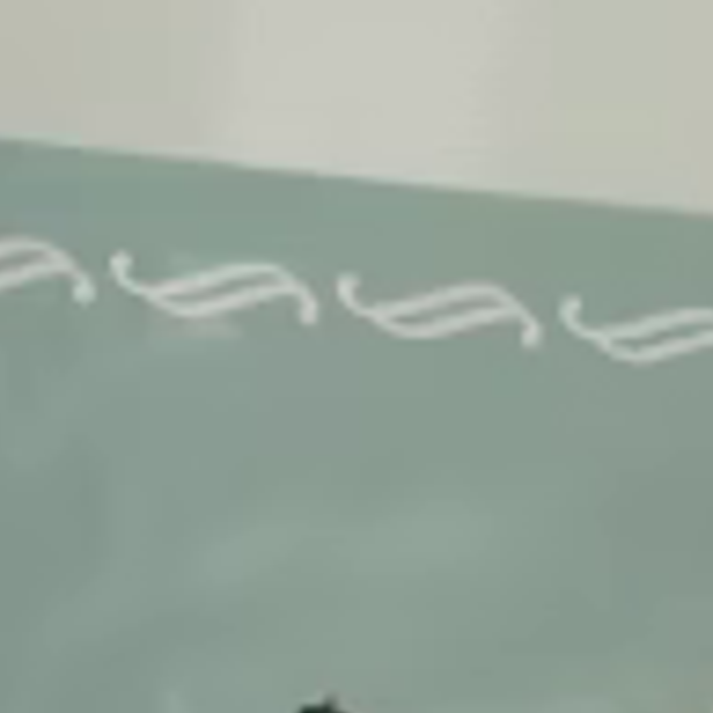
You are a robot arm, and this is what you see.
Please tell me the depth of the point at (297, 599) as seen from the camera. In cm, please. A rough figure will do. 28 centimetres
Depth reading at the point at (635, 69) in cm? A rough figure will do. 27 centimetres
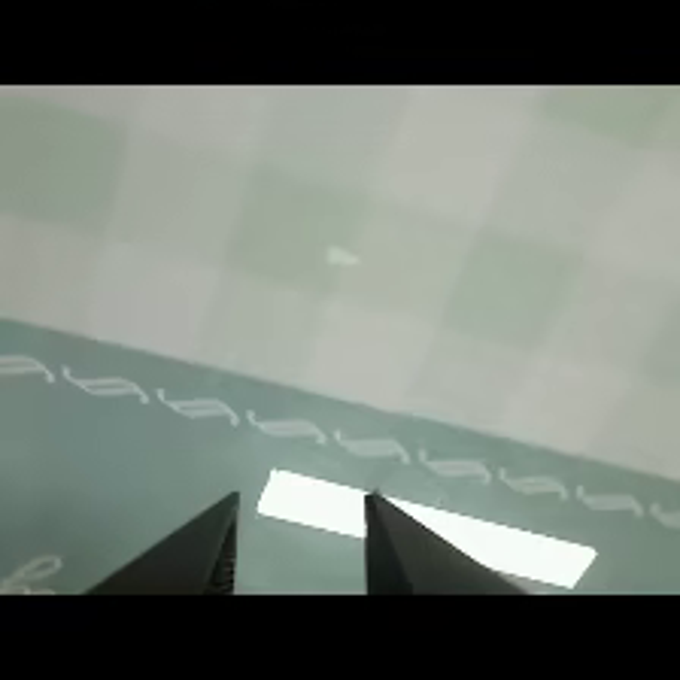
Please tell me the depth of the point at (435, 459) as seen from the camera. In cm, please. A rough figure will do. 28 centimetres
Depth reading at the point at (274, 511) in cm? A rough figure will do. 29 centimetres
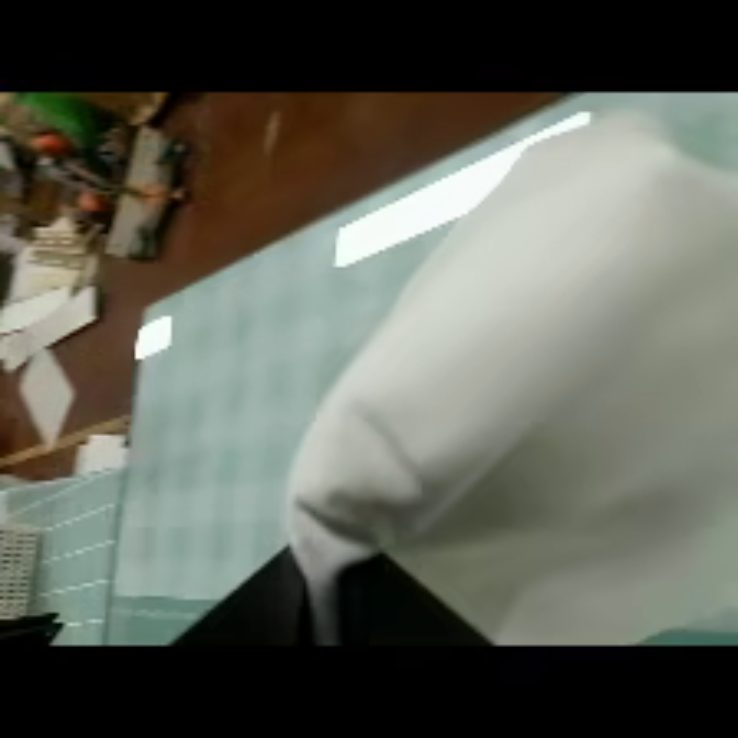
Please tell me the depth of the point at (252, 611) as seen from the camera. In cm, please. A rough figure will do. 14 centimetres
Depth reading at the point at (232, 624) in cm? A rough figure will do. 14 centimetres
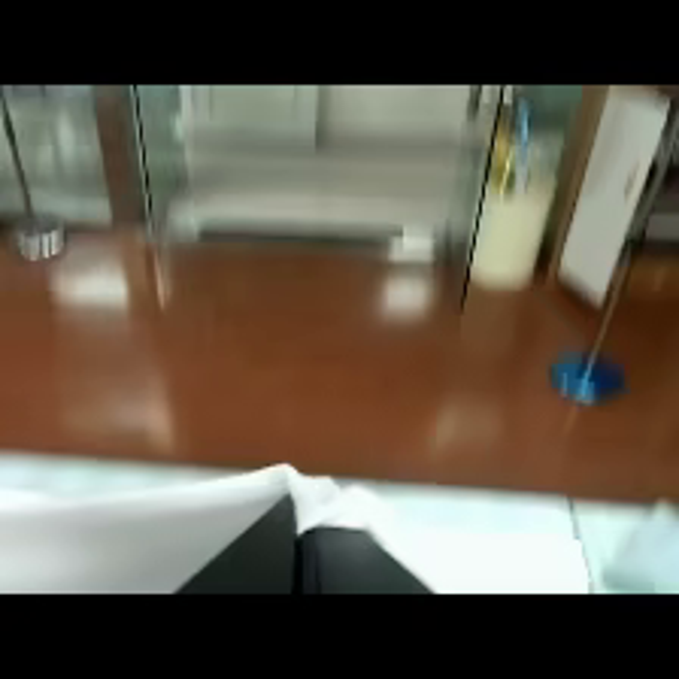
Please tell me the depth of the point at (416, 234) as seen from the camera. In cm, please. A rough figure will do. 133 centimetres
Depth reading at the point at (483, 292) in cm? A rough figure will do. 123 centimetres
